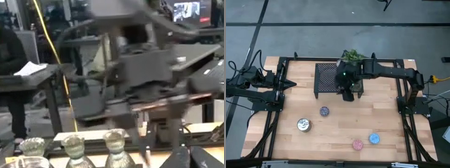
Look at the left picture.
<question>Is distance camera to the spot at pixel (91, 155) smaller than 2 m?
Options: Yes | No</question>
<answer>Yes</answer>
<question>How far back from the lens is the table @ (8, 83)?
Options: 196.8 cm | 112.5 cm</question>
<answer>196.8 cm</answer>
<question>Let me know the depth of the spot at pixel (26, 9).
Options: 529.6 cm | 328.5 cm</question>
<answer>328.5 cm</answer>
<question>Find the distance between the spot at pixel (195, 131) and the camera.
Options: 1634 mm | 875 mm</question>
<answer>875 mm</answer>
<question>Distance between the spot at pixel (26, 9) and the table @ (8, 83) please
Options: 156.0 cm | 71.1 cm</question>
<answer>156.0 cm</answer>
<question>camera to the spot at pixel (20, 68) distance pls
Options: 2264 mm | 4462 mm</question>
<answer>2264 mm</answer>
